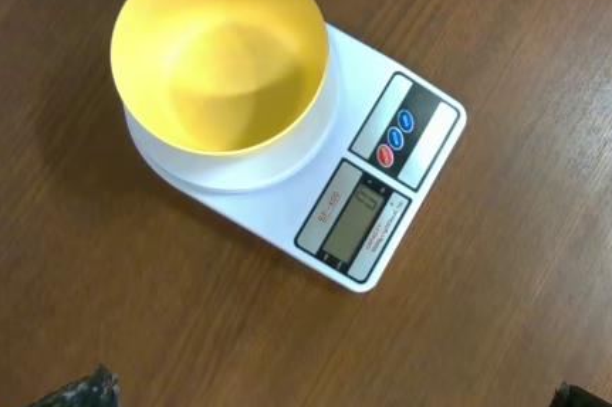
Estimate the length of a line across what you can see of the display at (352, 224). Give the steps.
Actual size ≈ 5.1 cm
Opposite edges: (335, 255), (373, 190)
Size in the image = √((373 - 335)² + (255 - 190)²) = 75 px
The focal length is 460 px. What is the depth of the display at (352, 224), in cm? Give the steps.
Depth = focal length × actual size / size in the image = 460 × 5.1 / 75 = 31.3 cm
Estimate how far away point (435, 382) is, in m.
0.318
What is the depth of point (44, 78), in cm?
33.6
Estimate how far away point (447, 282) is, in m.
0.327
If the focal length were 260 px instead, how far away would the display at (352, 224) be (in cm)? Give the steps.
Depth = focal length × actual size / size in the image = 260 × 5.1 / 75 = 17.7 cm
